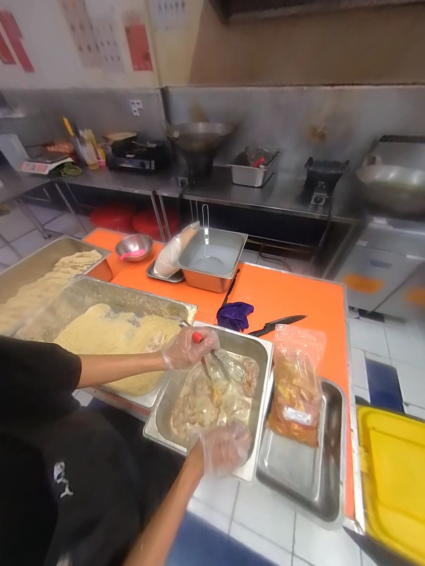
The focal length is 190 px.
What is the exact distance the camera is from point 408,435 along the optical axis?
68.2cm

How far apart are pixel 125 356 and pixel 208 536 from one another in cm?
117.8

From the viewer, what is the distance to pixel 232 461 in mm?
340

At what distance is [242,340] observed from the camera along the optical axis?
607 millimetres

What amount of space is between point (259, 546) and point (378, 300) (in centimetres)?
167.6

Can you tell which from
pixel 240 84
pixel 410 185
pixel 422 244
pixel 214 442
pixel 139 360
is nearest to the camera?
pixel 214 442

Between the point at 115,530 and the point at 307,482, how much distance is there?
1.541 ft

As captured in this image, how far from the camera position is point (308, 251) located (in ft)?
6.763

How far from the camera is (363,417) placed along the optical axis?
733mm

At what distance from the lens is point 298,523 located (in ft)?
3.031

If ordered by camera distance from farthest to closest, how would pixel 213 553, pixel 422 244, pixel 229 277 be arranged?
pixel 422 244
pixel 213 553
pixel 229 277

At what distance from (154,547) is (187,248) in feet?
3.095

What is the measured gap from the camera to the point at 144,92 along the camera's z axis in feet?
5.715

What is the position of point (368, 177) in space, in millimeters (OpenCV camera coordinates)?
(1136, -767, 1392)

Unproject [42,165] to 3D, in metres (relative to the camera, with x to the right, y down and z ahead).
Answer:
(-1.733, -1.192, 1.999)

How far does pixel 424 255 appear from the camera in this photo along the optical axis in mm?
1129

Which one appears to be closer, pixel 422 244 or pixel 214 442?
pixel 214 442

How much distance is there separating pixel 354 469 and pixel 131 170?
229.2cm

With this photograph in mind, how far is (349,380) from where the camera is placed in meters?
0.616

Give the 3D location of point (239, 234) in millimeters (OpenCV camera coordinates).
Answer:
(130, -234, 931)

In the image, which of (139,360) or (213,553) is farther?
(213,553)

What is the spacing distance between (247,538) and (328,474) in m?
0.848

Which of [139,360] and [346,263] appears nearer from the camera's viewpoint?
[139,360]
